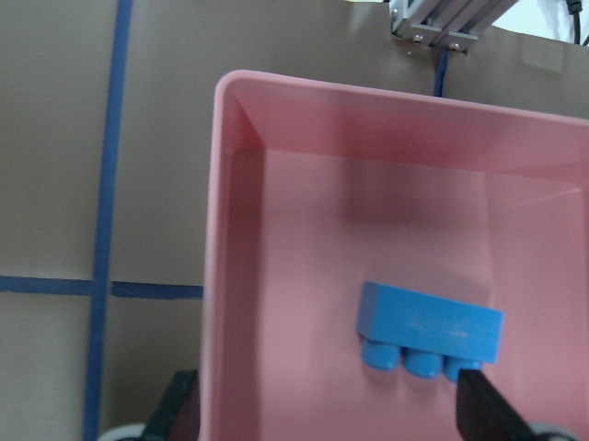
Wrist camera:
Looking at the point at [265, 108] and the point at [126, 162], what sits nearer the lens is the point at [265, 108].
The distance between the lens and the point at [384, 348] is 28.9 centimeters.
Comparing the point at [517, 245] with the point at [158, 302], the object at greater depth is the point at [517, 245].
